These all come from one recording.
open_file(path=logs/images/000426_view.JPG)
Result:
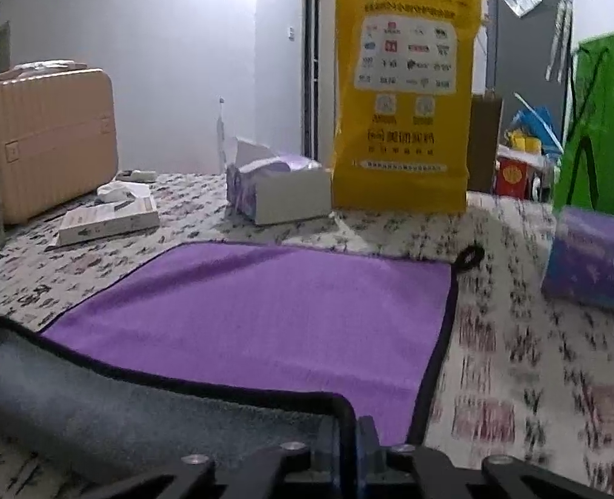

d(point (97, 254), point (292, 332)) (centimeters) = 29
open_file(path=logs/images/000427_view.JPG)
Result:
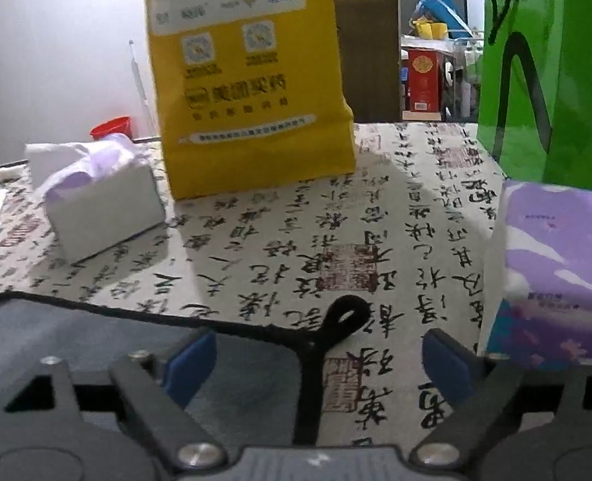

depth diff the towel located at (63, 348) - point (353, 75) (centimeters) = -74
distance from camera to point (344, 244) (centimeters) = 29
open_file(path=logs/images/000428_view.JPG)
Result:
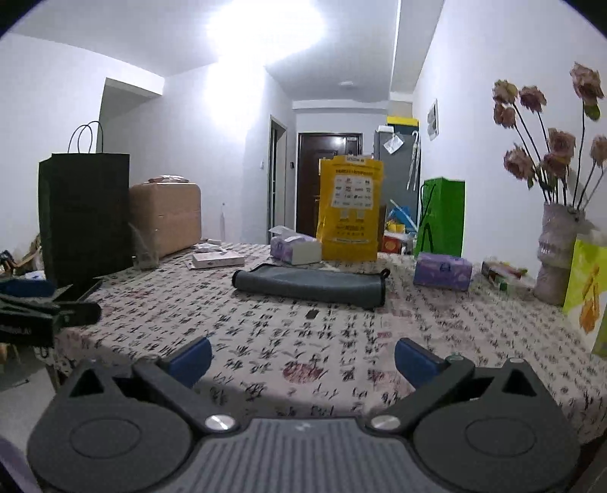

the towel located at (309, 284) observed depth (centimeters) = 51
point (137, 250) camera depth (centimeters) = 67
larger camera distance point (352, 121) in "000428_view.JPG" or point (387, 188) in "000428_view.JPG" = point (352, 121) in "000428_view.JPG"
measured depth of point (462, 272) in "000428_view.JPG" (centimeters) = 56
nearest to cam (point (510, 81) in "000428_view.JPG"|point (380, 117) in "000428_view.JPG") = point (510, 81) in "000428_view.JPG"
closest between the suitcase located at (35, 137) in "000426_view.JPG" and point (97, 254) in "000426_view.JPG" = point (97, 254) in "000426_view.JPG"
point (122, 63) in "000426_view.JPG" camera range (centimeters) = 306
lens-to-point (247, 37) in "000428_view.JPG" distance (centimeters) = 222
